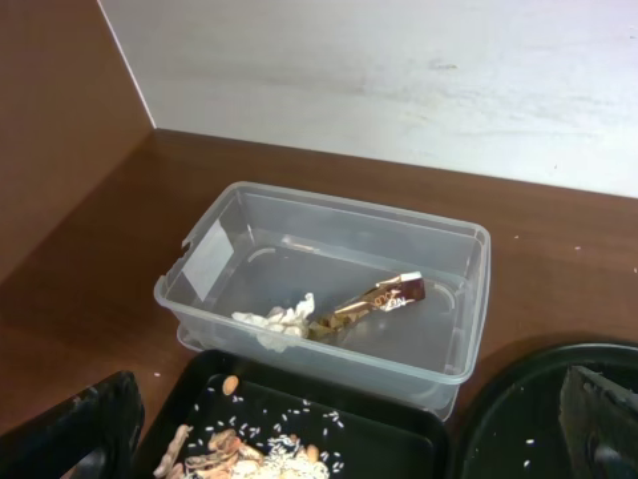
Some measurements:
Q1. Is it point <500, 72> or point <99, 395> that's farther from the camera? Answer in a sentence.
A1. Point <500, 72> sits farther back.

Q2. Report the depth value at point <164, 237>. Tell me briefly.
A2. Somewhere near 64.3 centimeters.

Q3. In three-dimensional space, how far apart are point <99, 395> and point <500, 72>? Tell me briefly.
A3. About 58.8 centimeters.

Q4. Compare point <301, 109> with point <495, 217>: which one is closer to the camera? Answer in a sentence.
A4. Point <495, 217> is closest.

Q5. From point <495, 217>, how far is point <158, 298>? Answer in a sentence.
A5. I'd say 44.8 centimeters.

